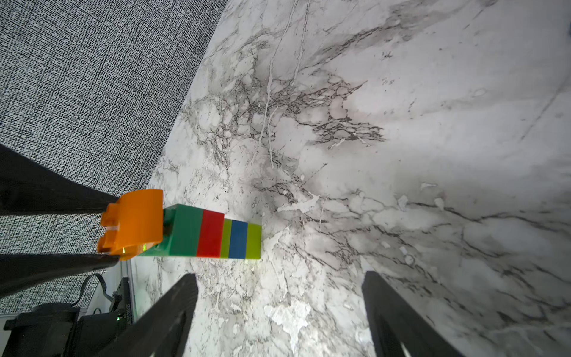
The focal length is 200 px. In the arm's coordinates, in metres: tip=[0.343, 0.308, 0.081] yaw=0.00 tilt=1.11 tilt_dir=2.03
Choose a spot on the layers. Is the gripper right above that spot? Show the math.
Layers: pixel (213, 233)
Spot straight below the gripper: (343, 286)
Error right in the picture ≈ -0.069 m
Error up in the picture ≈ 0.032 m
Picture right, in the arm's axes = (cos(yaw), sin(yaw)) = (cos(0.00), sin(0.00)) = (1.000, 0.000)
Picture up, in the arm's axes = (-sin(yaw), cos(yaw)) = (0.000, 1.000)
Move = error right × picture right + error up × picture up = -0.069 × (1.000, 0.000) + 0.032 × (0.000, 1.000) = (-0.069, 0.032) m
New position = tip + move = (0.343, 0.308) + (-0.069, 0.032) = (0.274, 0.340) m
Distance to move = √((-0.069)² + 0.032²) = 0.076 m
Lined up (within 0.02 m)? 0.076 ≥ 0.02, so no
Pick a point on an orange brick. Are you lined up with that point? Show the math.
Orange brick: pixel (133, 223)
Spot straight below the gripper: (343, 286)
Error right in the picture ≈ -0.072 m
Error up in the picture ≈ 0.030 m
Picture right, in the arm's axes = (cos(yaw), sin(yaw)) = (cos(0.00), sin(0.00)) = (1.000, 0.000)
Picture up, in the arm's axes = (-sin(yaw), cos(yaw)) = (0.000, 1.000)
Move = error right × picture right + error up × picture up = -0.072 × (1.000, 0.000) + 0.030 × (0.000, 1.000) = (-0.072, 0.030) m
New position = tip + move = (0.343, 0.308) + (-0.072, 0.030) = (0.271, 0.338) m
Distance to move = √((-0.072)² + 0.030²) = 0.078 m
Lined up (within 0.02 m)? 0.078 ≥ 0.02, so no
